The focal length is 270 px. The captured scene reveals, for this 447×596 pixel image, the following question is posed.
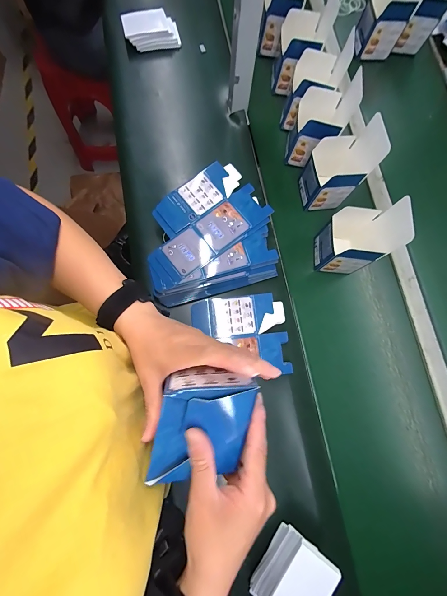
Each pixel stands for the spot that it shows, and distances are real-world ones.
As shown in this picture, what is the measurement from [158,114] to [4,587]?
762mm

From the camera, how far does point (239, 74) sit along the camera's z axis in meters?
0.545

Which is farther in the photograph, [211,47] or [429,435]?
[211,47]

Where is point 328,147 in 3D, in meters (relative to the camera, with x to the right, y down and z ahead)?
(0.207, -0.297, 0.535)

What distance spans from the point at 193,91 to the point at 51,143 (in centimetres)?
105.9

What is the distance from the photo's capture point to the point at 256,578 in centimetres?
44.6

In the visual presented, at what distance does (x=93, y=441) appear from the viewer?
0.605ft

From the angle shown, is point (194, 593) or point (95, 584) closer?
point (95, 584)

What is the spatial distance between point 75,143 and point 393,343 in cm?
148.2

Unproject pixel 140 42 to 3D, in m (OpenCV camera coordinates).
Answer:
(-0.195, -0.600, 0.637)

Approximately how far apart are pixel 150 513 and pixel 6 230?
0.268m

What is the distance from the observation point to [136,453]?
0.787ft

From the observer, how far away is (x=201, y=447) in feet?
0.724

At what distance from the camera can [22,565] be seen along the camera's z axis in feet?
0.462

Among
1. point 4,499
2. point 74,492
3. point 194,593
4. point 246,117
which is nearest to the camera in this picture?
point 4,499

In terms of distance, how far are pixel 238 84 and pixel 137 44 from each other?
11.17 inches

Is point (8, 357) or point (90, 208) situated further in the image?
point (90, 208)

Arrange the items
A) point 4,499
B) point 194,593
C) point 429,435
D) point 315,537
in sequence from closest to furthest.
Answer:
point 4,499
point 194,593
point 315,537
point 429,435

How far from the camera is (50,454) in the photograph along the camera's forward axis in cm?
16.1

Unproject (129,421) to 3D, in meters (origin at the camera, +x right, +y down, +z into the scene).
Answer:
(-0.084, 0.111, 0.243)

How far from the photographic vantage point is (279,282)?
1.900 ft

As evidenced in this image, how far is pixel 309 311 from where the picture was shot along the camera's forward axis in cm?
62.2

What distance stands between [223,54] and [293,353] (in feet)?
2.420
